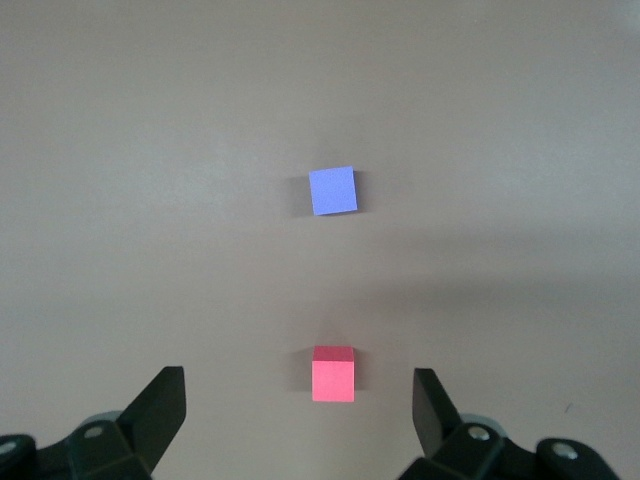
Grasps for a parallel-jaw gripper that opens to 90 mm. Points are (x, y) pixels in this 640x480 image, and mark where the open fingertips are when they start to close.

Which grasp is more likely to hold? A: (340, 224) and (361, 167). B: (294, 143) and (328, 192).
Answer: A

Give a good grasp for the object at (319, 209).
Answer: [[305, 195], [360, 188]]

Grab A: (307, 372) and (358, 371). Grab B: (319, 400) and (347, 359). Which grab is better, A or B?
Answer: A

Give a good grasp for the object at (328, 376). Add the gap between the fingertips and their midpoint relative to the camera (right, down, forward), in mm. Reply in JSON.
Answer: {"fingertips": [[307, 371], [359, 371]], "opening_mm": 78, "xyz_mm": [16, 194, 590]}

